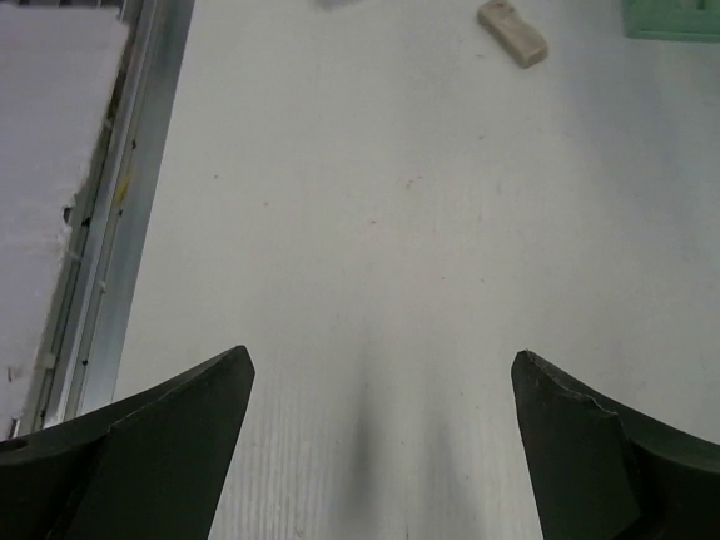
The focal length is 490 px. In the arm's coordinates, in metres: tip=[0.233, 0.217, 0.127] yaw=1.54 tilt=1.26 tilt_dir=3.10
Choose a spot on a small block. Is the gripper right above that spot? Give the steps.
Small block: at (512, 31)
Where the gripper would land: (383, 418)
Gap right in the image ≈ 0.080 m
Gap up in the image ≈ 0.251 m
Image right, in the arm's axes = (cos(yaw), sin(yaw)) = (cos(1.54), sin(1.54)) = (0.031, 1.000)
Image up, in the arm's axes = (-sin(yaw), cos(yaw)) = (-1.000, 0.031)
Move = gap right · image right + gap up · image up = 0.080 · (0.031, 1.000) + 0.251 · (-1.000, 0.031) = (-0.249, 0.088) m
Goal = tip + move = (0.233, 0.217) + (-0.249, 0.088) = (-0.016, 0.305) m
Distance to move = √((-0.249)² + 0.088²) = 0.264 m
Lined up (within 0.02 m)? 0.264 ≥ 0.02, so no
